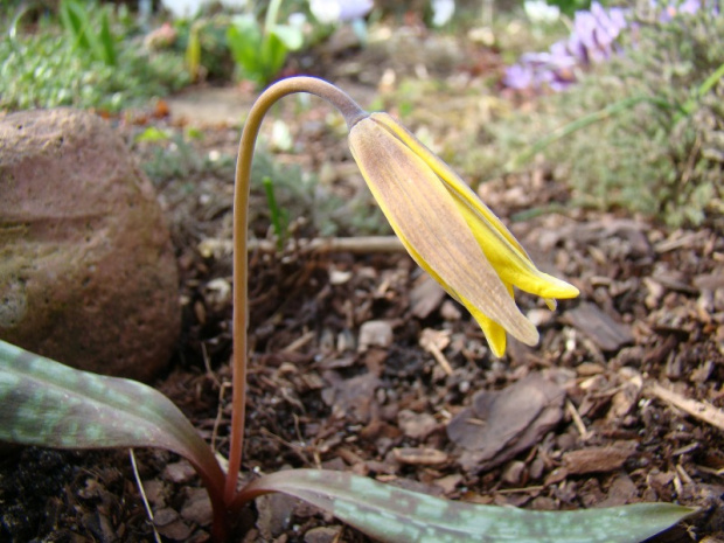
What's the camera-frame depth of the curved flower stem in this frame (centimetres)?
13.9
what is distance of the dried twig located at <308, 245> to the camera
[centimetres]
20.5
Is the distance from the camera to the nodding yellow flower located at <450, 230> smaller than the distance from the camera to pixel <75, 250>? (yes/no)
Yes
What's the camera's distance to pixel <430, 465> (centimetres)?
16.5
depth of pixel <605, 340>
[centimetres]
18.4
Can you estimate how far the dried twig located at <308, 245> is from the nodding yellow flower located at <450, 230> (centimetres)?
8.2
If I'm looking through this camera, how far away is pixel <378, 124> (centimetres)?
12.8
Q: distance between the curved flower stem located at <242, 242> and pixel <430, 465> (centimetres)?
5.3
